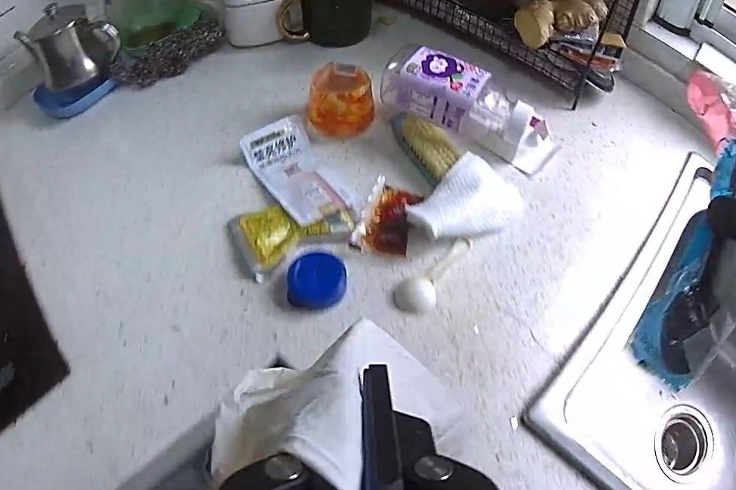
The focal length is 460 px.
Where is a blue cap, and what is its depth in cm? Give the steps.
Position in the image: (317, 280)
Endpoints: (284, 280), (346, 280)
Span in pixels = 346 - 284 = 62 px
True span: about 4.4 cm
Depth = focal length * true span / span in pixels = 460 * 4.4 / 62 = 32.6 cm
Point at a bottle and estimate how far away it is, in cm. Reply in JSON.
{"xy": [443, 95], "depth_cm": 36.6}
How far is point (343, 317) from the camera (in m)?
0.332
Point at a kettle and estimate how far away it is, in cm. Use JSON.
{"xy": [68, 57], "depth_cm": 43.5}
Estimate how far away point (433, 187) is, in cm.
39.9
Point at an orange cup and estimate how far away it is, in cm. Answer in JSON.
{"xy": [340, 111], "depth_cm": 40.1}
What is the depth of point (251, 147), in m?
0.406
